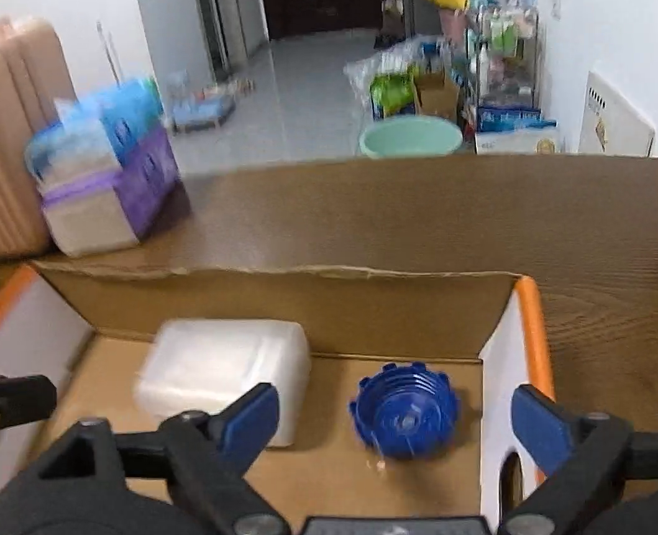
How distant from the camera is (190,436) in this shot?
0.287 ft

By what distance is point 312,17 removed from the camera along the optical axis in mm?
4032

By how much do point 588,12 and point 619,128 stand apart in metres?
0.424

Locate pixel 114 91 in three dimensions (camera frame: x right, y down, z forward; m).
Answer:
(-0.222, -0.176, 0.408)

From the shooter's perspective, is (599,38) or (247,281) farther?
(599,38)

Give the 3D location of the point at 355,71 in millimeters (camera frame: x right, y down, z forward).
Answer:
(120, -1104, 2446)

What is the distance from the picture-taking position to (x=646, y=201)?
1.126 feet

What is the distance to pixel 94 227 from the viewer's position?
0.397m

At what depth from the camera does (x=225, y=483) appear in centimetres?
7.0

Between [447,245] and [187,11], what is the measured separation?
10.387ft

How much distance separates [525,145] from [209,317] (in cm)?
143.6

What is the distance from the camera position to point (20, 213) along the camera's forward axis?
38.7 centimetres

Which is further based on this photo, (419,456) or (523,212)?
(523,212)

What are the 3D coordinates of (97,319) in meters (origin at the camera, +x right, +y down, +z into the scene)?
(-0.172, 0.036, 0.309)

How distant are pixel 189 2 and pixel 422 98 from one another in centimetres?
191.4

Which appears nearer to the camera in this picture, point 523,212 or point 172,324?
point 172,324

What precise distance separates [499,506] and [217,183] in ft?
1.327

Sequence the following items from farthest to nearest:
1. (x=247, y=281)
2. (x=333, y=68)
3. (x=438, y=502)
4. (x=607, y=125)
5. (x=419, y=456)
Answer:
(x=333, y=68)
(x=607, y=125)
(x=247, y=281)
(x=419, y=456)
(x=438, y=502)

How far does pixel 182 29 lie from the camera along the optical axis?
2.706 metres

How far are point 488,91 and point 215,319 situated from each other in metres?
1.769

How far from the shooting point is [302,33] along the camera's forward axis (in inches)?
163.21

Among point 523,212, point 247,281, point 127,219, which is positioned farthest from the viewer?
point 127,219

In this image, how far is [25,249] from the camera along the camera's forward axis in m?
0.419
